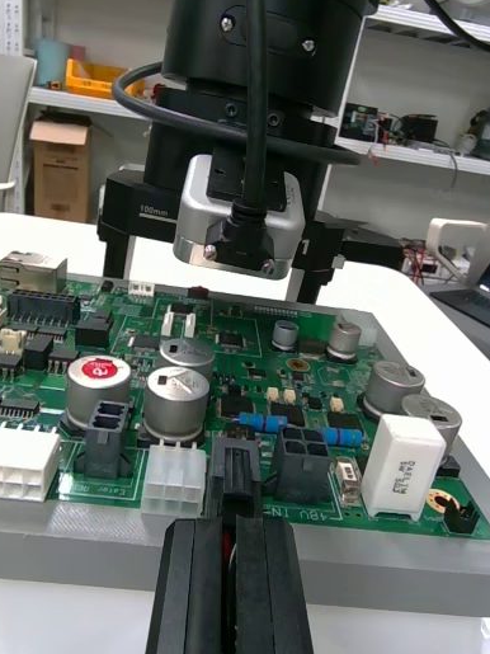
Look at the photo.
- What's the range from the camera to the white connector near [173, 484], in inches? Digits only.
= 4.7
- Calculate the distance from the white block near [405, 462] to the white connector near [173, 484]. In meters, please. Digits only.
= 0.058
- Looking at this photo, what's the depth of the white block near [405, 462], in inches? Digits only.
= 5.0
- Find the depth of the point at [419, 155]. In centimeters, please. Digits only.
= 254.5
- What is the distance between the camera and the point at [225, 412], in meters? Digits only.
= 0.163
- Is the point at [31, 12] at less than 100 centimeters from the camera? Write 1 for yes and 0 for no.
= 0
